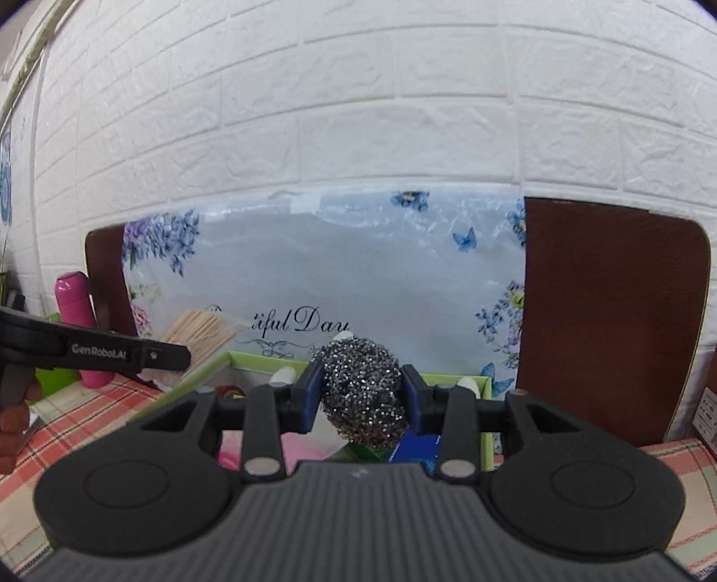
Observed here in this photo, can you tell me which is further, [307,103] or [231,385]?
[231,385]

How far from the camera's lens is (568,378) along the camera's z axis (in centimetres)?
25.2

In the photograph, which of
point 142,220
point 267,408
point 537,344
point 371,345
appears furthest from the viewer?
point 142,220

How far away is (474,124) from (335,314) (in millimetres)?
210

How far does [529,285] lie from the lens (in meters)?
0.247

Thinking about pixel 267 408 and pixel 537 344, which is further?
pixel 537 344

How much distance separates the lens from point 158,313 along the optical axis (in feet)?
1.240

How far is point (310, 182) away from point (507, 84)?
0.674 feet

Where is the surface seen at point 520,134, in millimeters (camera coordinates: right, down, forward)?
(137, -133, 238)

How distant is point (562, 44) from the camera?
0.647ft

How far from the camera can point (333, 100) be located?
0.909 feet

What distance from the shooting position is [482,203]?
0.245m

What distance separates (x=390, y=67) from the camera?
254mm

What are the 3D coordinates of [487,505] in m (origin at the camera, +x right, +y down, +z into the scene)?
(0.022, 0.037, 0.046)

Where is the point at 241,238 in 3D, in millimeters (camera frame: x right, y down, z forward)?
(-116, -51, 314)

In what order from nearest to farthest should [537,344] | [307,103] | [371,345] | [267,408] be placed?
[267,408], [371,345], [537,344], [307,103]

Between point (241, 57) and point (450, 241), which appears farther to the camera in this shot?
point (241, 57)

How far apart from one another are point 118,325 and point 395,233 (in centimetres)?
45.9

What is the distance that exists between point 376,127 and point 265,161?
0.119 m

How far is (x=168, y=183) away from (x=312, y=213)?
0.224 meters

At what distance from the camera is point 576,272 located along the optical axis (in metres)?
0.232

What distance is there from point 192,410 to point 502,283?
0.789 feet

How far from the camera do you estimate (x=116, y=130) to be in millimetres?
370
